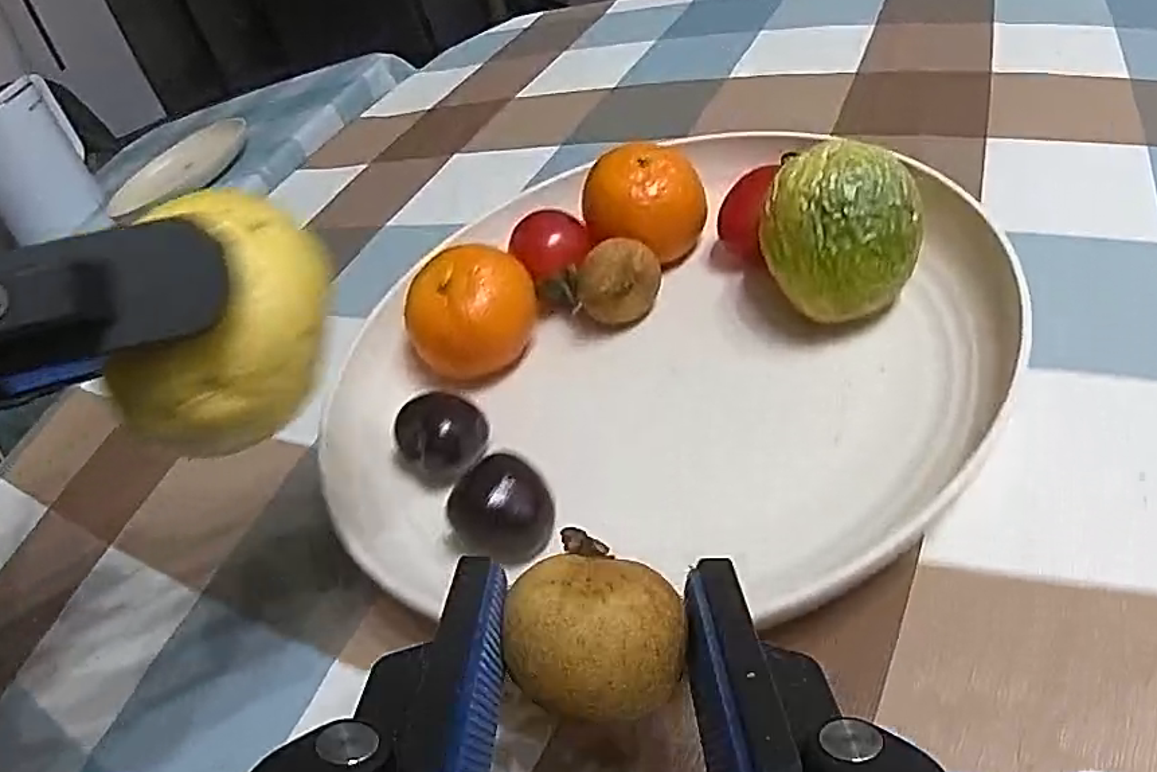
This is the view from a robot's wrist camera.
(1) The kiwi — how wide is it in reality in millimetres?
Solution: 26 mm
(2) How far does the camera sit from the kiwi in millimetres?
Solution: 248 mm
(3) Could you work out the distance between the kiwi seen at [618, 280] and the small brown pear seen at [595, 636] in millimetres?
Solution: 152 mm
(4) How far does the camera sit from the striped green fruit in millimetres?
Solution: 209 mm
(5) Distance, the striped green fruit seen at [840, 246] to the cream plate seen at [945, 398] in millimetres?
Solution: 48 mm
